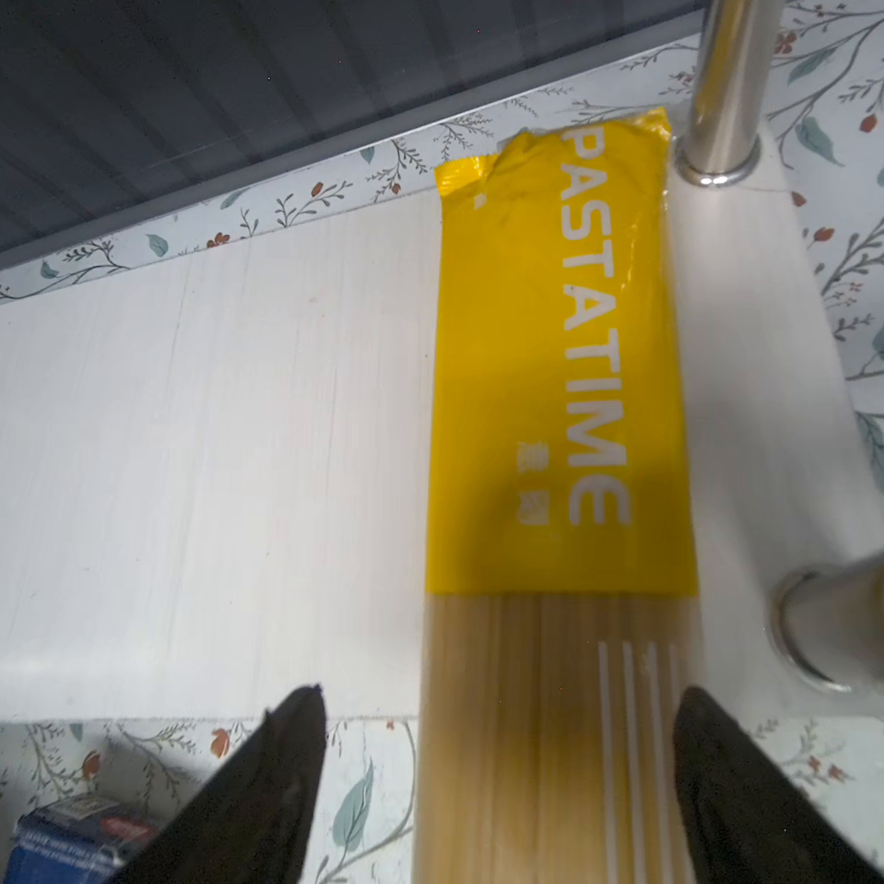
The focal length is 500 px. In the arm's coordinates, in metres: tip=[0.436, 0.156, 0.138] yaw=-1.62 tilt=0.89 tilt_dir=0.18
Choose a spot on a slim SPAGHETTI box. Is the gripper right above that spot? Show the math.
Slim SPAGHETTI box: pixel (76, 839)
Where the gripper would land: (527, 698)
Gap right in the picture ≈ -0.208 m
Gap up in the picture ≈ -0.058 m
Picture right, in the arm's axes = (cos(yaw), sin(yaw)) = (cos(-1.62), sin(-1.62)) = (-0.049, -0.999)
Picture up, in the arm's axes = (-sin(yaw), cos(yaw)) = (0.999, -0.049)
Move = gap right × picture right + gap up × picture up = -0.208 × (-0.049, -0.999) + (-0.058) × (0.999, -0.049) = (-0.048, 0.211) m
Target = tip + move = (0.436, 0.156) + (-0.048, 0.211) = (0.388, 0.367) m
Length of the move = √((-0.048)² + 0.211²) = 0.216 m
Lined up (within 0.02 m)? 0.216 ≥ 0.02, so no
